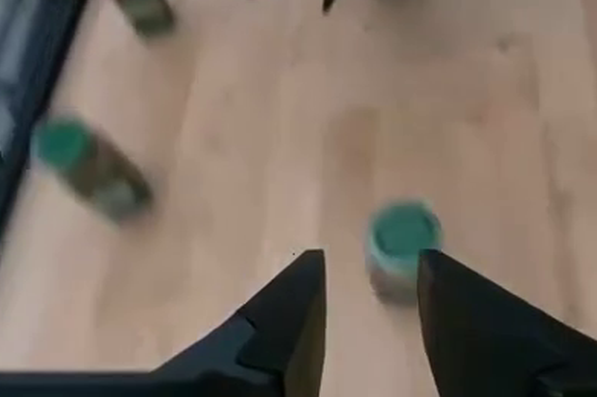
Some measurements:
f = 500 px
1. Any idea how wide the green lid at <63, 136> is in millimeters? Return JSON.
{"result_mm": 39}
2. depth from camera for the green lid at <63, 136>
[millimeters] Return JSON.
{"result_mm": 360}
